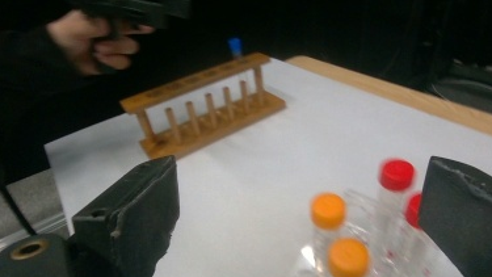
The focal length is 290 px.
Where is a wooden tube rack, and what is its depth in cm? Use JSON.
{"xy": [188, 135], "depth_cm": 43.5}
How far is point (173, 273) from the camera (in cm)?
27.4
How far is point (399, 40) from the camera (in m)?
1.447
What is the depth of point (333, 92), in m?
0.538
